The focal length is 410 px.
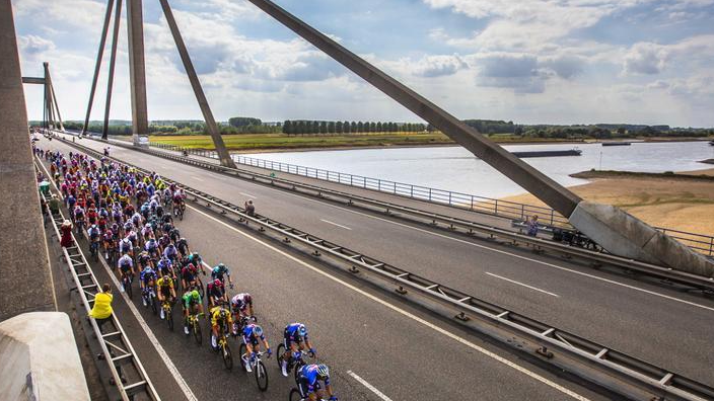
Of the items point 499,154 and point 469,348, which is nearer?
point 469,348

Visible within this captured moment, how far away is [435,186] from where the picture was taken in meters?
56.2

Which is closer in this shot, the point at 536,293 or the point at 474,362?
the point at 474,362

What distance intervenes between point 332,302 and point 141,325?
553 centimetres

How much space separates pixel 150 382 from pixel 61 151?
70.5 metres

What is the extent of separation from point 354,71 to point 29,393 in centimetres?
2066

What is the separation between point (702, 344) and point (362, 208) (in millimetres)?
18589

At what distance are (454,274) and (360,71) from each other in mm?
12689

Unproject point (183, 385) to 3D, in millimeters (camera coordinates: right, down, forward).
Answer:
(-3776, 3993, 8799)

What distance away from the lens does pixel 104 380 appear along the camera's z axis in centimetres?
859

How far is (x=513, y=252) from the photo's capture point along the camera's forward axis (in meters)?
18.5

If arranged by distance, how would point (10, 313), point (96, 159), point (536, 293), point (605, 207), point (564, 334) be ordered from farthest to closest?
point (96, 159)
point (605, 207)
point (536, 293)
point (564, 334)
point (10, 313)

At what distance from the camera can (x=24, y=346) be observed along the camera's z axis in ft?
21.2

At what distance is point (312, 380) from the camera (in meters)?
7.15

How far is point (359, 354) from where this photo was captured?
10.1 m

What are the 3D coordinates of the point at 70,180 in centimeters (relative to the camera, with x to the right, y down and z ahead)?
(-1926, -131, 2616)

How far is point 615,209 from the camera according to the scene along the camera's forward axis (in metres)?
16.5

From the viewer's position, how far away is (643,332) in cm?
1168

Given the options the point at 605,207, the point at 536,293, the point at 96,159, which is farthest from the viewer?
the point at 96,159

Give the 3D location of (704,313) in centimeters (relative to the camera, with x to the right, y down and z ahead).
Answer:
(1020, 331, 1308)

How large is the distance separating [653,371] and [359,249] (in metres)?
11.1

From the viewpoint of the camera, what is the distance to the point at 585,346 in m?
9.92

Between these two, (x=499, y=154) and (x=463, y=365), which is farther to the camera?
(x=499, y=154)
